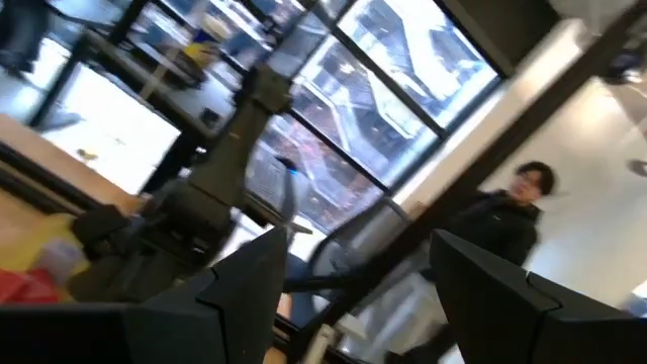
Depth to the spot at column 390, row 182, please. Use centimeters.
It's 361.9 centimeters away.
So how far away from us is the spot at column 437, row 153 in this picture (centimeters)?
I'd say 345.2 centimeters.
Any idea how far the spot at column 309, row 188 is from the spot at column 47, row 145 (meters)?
Roughly 0.923 meters in a straight line.
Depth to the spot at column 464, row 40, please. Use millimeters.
3202 millimeters, roughly.
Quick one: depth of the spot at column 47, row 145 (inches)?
Its depth is about 25.3 inches.
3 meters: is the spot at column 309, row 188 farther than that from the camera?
no
